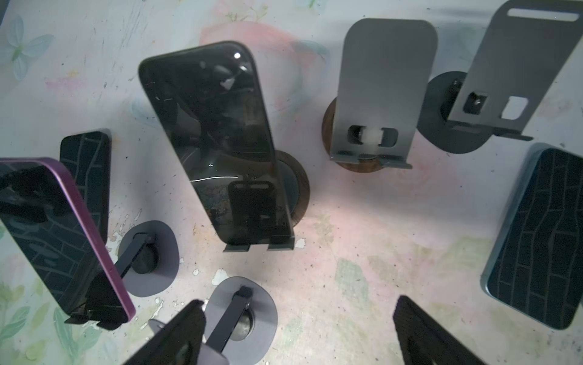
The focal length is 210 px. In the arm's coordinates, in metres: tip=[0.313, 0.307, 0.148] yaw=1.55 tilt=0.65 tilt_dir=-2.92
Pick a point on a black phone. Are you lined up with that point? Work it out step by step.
Black phone: pixel (215, 141)
Going straight down, the gripper lands at: (315, 260)
Offset right in the picture ≈ -0.058 m
Offset up in the picture ≈ 0.087 m
Picture right, in the arm's axes = (cos(yaw), sin(yaw)) = (cos(1.55), sin(1.55)) = (0.021, 1.000)
Picture up, in the arm's axes = (-sin(yaw), cos(yaw)) = (-1.000, 0.021)
Move = offset right · picture right + offset up · picture up = -0.058 · (0.021, 1.000) + 0.087 · (-1.000, 0.021) = (-0.088, -0.056) m
Target = tip + move = (0.313, 0.307) + (-0.088, -0.056) = (0.225, 0.251) m
Distance to move = √((-0.088)² + (-0.056)²) = 0.104 m
Lined up (within 0.02 m)? 0.104 ≥ 0.02, so no
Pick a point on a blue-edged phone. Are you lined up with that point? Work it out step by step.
Blue-edged phone: pixel (536, 239)
Going straight down, the gripper lands at: (315, 260)
Offset right in the picture ≈ 0.209 m
Offset up in the picture ≈ 0.023 m
Picture right, in the arm's axes = (cos(yaw), sin(yaw)) = (cos(1.55), sin(1.55)) = (0.021, 1.000)
Picture up, in the arm's axes = (-sin(yaw), cos(yaw)) = (-1.000, 0.021)
Move = offset right · picture right + offset up · picture up = 0.209 · (0.021, 1.000) + 0.023 · (-1.000, 0.021) = (-0.019, 0.209) m
Target = tip + move = (0.313, 0.307) + (-0.019, 0.209) = (0.294, 0.516) m
Distance to move = √((-0.019)² + 0.209²) = 0.210 m
Lined up (within 0.02 m)? 0.210 ≥ 0.02, so no
